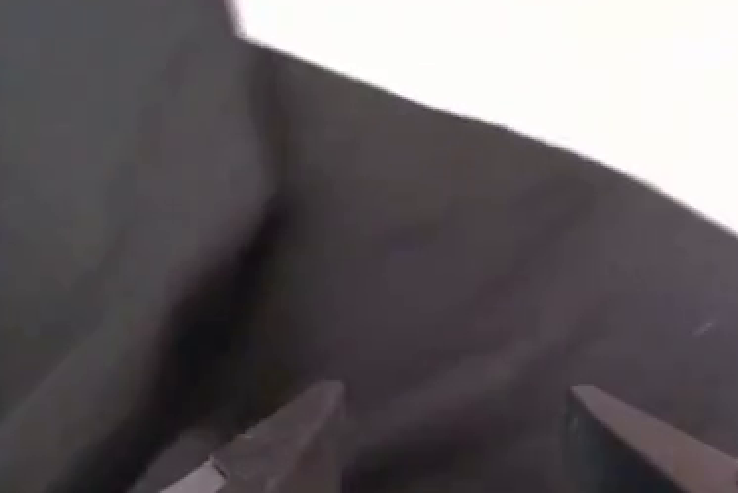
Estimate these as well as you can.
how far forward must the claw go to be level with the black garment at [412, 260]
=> The forward offset of the black garment at [412, 260] from the gripper's fingertips along the tool axis is 3.7 in.
